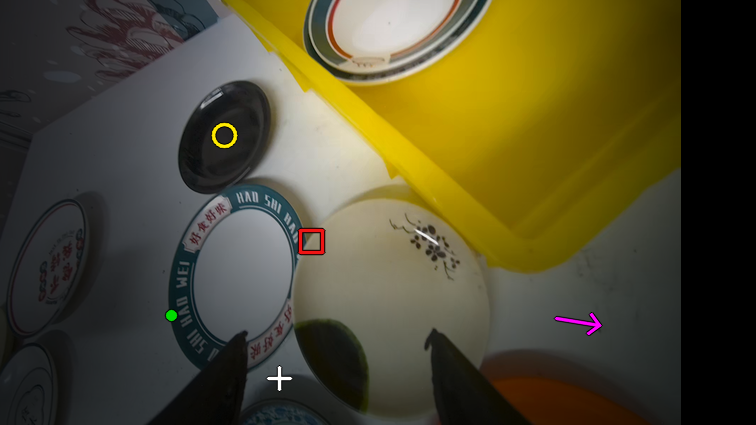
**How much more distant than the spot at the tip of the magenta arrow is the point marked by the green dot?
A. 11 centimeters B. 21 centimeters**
A. 11 centimeters

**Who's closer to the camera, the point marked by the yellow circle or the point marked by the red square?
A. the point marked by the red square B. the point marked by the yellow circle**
A. the point marked by the red square

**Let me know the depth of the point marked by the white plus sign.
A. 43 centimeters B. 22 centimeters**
B. 22 centimeters

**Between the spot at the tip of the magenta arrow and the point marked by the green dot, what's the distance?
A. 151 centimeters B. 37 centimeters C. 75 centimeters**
B. 37 centimeters

